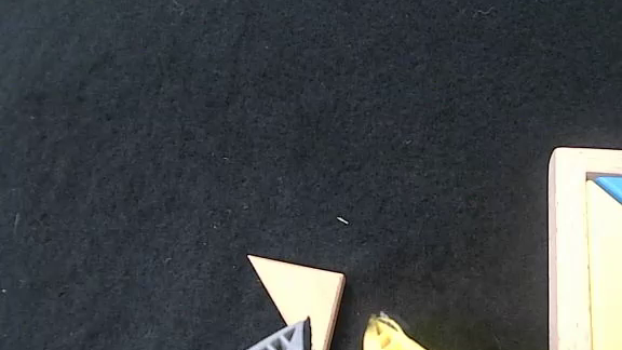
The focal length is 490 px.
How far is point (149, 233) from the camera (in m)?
0.19
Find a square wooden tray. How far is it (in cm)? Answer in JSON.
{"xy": [566, 318], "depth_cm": 15.1}
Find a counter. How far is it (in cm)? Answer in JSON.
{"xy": [163, 124], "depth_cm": 20.6}
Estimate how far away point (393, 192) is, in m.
0.18
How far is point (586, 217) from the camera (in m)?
0.16
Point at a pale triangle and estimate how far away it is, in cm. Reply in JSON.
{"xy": [305, 299], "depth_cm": 16.2}
